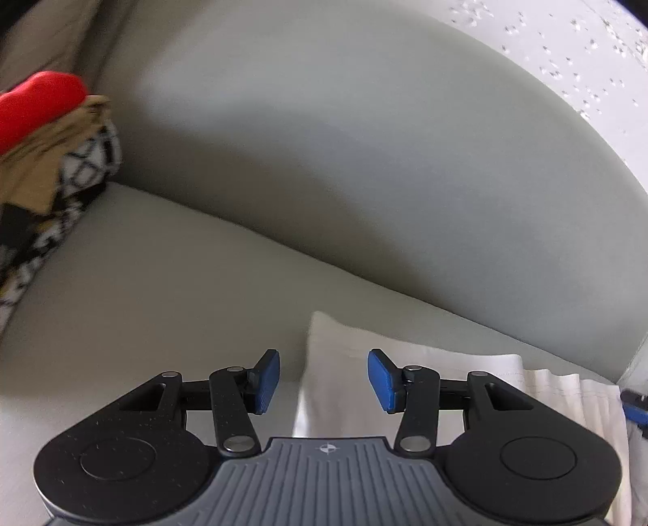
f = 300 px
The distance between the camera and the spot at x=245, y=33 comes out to 19.1 centimeters.
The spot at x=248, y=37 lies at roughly 19.2 centimeters from the camera.
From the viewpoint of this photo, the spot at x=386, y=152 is 21.7 centimeters away.
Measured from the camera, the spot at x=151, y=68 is 20.3 centimeters away.
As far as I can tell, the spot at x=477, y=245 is 23.4 centimeters from the camera.
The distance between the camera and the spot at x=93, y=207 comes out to 20.3 centimeters.
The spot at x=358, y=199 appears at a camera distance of 23.1 centimeters.
